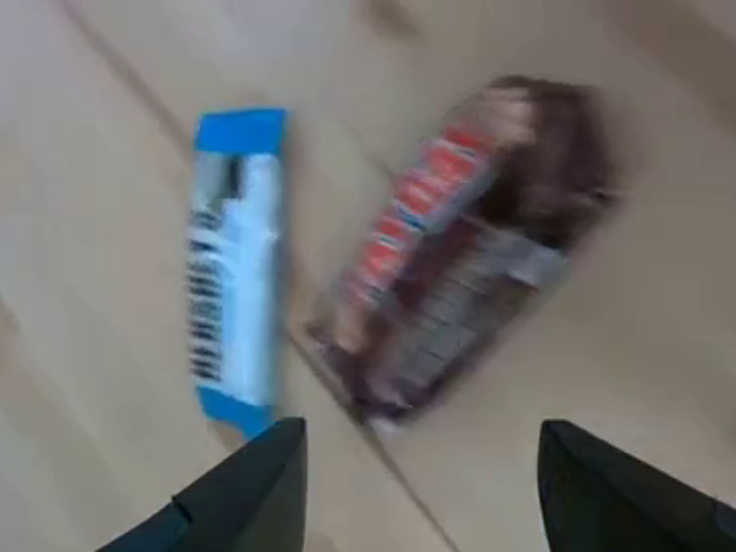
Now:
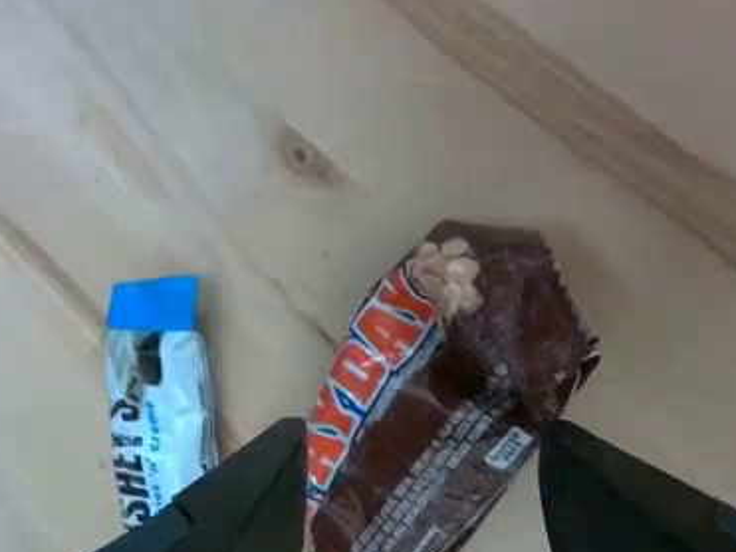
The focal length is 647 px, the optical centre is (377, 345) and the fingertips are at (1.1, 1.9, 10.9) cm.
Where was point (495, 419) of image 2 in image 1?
[530, 240]
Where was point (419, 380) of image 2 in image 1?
[471, 206]
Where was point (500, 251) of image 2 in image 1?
[557, 100]
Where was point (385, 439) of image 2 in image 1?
[437, 252]
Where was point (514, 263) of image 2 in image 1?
[567, 112]
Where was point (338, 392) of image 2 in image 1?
[401, 211]
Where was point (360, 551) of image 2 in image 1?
[401, 341]
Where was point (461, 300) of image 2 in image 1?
[515, 140]
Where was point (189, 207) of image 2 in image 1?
[281, 50]
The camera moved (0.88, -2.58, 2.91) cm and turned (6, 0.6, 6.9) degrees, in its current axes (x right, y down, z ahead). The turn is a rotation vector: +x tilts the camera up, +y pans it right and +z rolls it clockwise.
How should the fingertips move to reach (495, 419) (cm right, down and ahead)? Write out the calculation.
Match in image 1: (530, 240)
Lens distortion: small
With the camera's turn undone = (530, 240) rotated by (-6, -0.6, -6.9) degrees = (512, 292)
Disparity in y = 292 - 419 = -127 px
Pixels from centre = 292 - 345 = -53 px
Depth = (focal length · move down - pixels from centre · move ahead) / disparity = (647 · (-2.58) - (-53) · 2.91) / (-127) = (-1669.26 - (-154.23)) / (-127) = -1515.03 / (-127) = 11.9 cm
Right of the camera = (x - centre x) · depth / focal length = (495 - 377) · 11.9 / 647 = 2.2 cm
Down from the camera = (y - centre y) · depth / focal length = (419 - 345) · 11.9 / 647 = 1.4 cm
From the fingertips = (right, down, depth) - fingertips = (2.2, 1.4, 11.9) - (1.1, 1.9, 10.9) = (1.1, -0.5, 1.0) cm
Between the fingers? maybe
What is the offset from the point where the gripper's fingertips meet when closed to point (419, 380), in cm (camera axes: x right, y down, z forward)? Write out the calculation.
Match in image 1: (471, 206)
Lens distortion: small
With the camera's turn undone = (471, 206) rotated by (-6, -0.6, -6.9) degrees = (450, 266)
Disparity in y = 266 - 380 = -114 px
Pixels from centre = 266 - 345 = -79 px
Depth = (focal length · move down - pixels from centre · move ahead) / disparity = (647 · (-2.58) - (-79) · 2.91) / (-114) = (-1669.26 - (-229.89)) / (-114) = -1439.37 / (-114) = 12.6 cm
Right of the camera = (x - centre x) · depth / focal length = (419 - 377) · 12.6 / 647 = 0.8 cm
Down from the camera = (y - centre y) · depth / focal length = (380 - 345) · 12.6 / 647 = 0.7 cm
From the fingertips = (right, down, depth) - fingertips = (0.8, 0.7, 12.6) - (1.1, 1.9, 10.9) = (-0.3, -1.2, 1.7) cm
Between the fingers? no
